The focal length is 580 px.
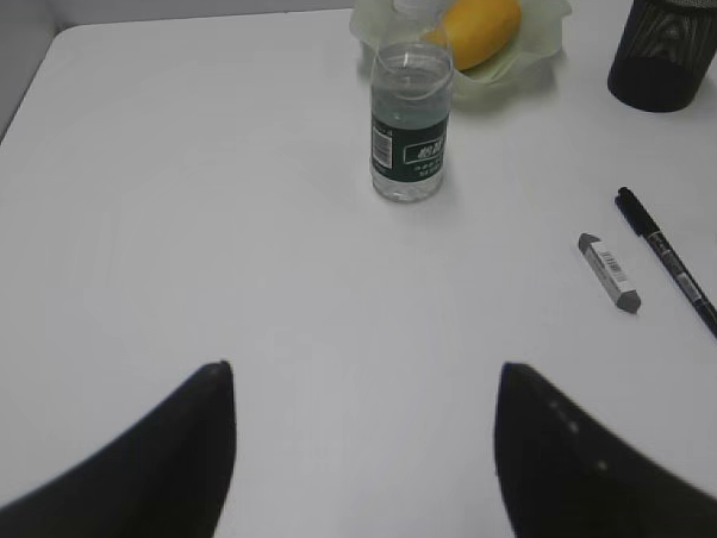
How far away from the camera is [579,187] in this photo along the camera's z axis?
18.82 inches

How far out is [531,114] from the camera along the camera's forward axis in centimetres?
53.6

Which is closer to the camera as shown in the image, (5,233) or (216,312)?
(216,312)

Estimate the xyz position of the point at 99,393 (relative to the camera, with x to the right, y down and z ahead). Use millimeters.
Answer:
(-166, 79, 378)

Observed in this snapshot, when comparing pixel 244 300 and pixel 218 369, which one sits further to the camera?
pixel 244 300

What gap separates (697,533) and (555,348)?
0.338 meters

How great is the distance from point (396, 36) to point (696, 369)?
0.287 meters

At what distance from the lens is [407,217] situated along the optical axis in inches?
18.24

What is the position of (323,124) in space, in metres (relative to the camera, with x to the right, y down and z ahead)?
(-0.032, -0.134, 0.536)

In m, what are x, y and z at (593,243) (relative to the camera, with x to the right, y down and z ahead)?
(0.169, -0.019, 0.424)

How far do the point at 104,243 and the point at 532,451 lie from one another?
42.6 cm

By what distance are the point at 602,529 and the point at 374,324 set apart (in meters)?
0.331

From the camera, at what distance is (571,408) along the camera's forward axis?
0.324 feet

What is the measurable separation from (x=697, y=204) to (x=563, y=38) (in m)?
0.245

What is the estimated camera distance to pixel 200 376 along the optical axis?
109mm

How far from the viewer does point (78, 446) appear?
357mm

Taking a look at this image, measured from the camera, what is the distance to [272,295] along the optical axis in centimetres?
42.1

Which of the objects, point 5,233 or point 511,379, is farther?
point 5,233

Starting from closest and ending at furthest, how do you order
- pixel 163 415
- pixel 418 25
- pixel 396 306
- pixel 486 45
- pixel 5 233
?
1. pixel 163 415
2. pixel 418 25
3. pixel 396 306
4. pixel 5 233
5. pixel 486 45

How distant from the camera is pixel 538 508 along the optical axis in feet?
0.321

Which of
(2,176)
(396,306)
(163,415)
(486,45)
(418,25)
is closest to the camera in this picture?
(163,415)

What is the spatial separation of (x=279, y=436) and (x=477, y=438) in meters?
0.118

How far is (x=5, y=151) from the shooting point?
52.5 centimetres
